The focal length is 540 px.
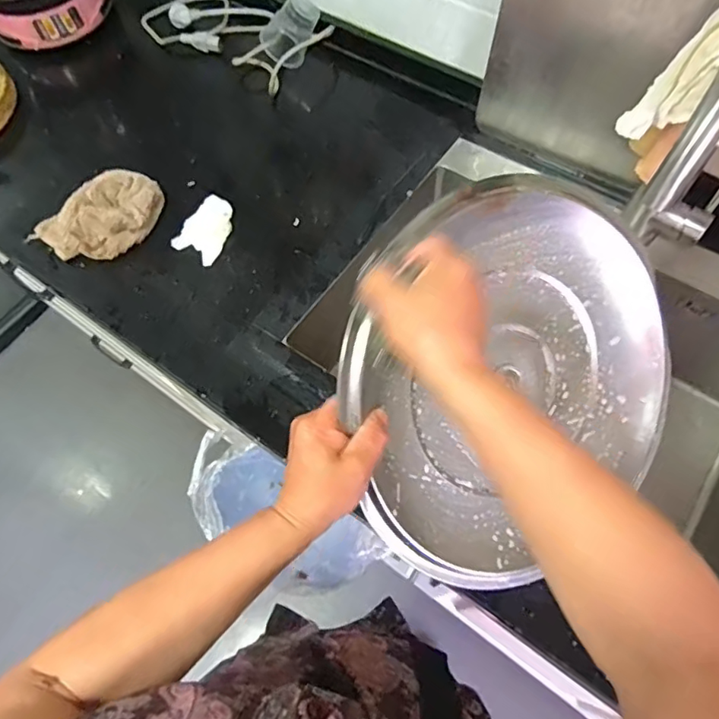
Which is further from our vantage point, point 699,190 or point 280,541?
point 699,190

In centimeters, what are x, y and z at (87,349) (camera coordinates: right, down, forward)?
(-71.6, -2.7, 141.8)

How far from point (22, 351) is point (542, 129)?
1373 millimetres

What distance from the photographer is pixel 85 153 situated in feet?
3.400

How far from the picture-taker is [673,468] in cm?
73.2

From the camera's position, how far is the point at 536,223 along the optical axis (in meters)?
0.449

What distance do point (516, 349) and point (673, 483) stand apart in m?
0.409

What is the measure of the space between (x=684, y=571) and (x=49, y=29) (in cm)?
107.9

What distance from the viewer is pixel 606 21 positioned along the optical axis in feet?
1.948

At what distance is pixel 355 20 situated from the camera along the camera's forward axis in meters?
0.790

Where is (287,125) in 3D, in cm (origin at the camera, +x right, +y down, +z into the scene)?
(-11.3, -36.7, 84.6)

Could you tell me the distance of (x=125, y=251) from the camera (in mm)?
708

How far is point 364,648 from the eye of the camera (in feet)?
1.321

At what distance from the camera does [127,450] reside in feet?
4.755

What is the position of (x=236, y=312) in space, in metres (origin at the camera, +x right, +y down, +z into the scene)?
(-0.151, -0.058, 0.664)

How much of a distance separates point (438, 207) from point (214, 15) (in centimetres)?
72.7

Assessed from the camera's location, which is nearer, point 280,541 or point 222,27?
point 280,541

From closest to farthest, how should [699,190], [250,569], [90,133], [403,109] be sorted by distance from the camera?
[250,569]
[699,190]
[403,109]
[90,133]

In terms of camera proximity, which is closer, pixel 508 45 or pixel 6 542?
pixel 508 45

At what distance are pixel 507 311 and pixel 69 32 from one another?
2.841 ft

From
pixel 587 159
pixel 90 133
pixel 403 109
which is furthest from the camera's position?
pixel 90 133

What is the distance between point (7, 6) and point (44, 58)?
0.308ft

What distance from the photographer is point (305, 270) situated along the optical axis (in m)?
0.684
